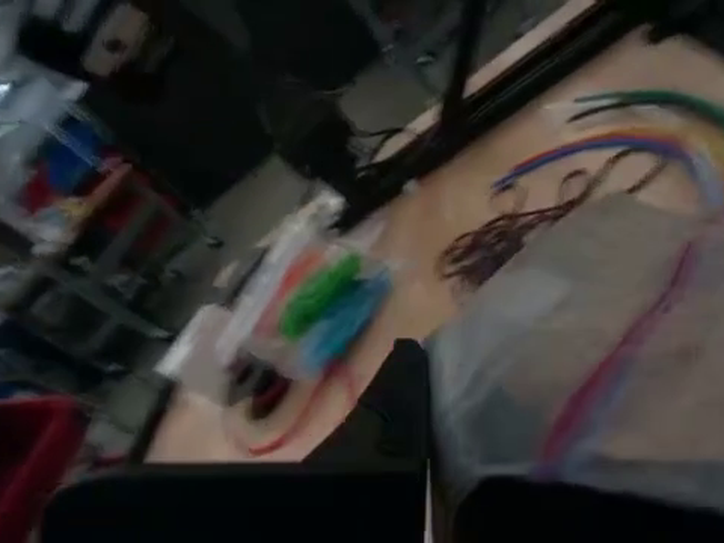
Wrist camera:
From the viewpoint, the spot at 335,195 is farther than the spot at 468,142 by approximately 0.123 m.
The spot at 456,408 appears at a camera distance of 0.076 m.
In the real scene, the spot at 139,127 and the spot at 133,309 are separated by 1.912 m, point to point.
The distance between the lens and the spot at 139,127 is 4.639 m.
